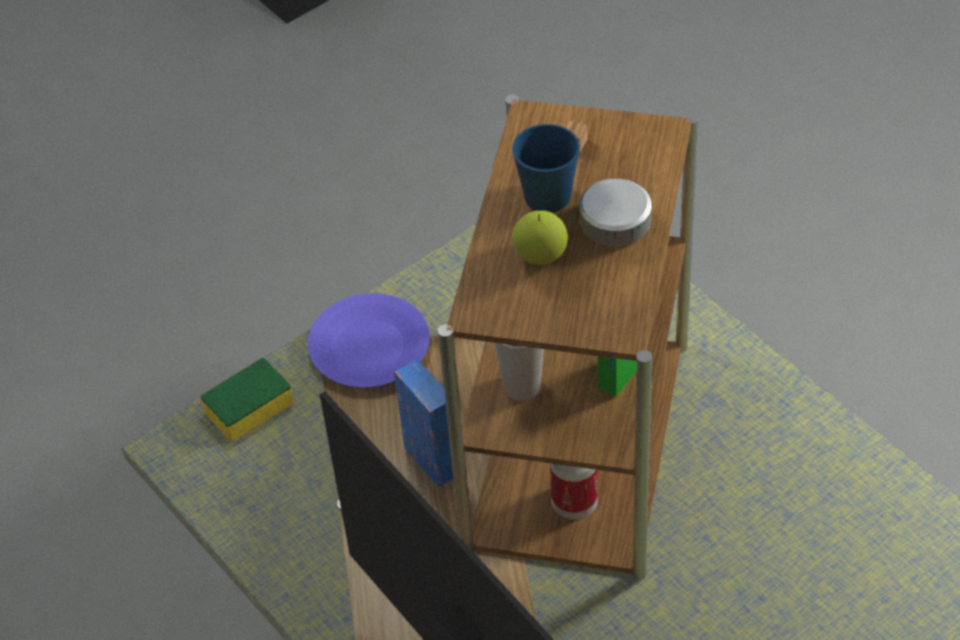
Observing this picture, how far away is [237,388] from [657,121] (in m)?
0.721

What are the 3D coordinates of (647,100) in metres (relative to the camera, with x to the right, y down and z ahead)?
(0.352, -0.461, 3.978)

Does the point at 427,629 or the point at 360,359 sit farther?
the point at 360,359

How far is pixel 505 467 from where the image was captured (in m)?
2.585

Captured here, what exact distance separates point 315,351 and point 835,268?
51.53 inches

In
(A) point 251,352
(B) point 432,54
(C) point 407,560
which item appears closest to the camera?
(C) point 407,560

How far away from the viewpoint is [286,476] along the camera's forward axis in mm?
2609

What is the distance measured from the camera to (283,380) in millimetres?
2668

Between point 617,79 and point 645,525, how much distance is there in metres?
1.820

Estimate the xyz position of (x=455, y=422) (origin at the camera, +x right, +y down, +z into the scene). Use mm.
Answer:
(-30, 124, 2291)

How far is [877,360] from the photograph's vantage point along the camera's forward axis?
3.496 m

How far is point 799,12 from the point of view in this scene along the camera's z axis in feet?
13.562

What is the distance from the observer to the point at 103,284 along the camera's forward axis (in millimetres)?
3719

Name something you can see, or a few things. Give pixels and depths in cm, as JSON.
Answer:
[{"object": "box", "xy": [424, 420], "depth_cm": 249.1}, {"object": "can", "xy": [615, 212], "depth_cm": 223.0}]

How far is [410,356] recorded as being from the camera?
8.926 feet

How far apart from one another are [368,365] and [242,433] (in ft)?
0.683

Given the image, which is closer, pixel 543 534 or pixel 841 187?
pixel 543 534

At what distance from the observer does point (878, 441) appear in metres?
2.596
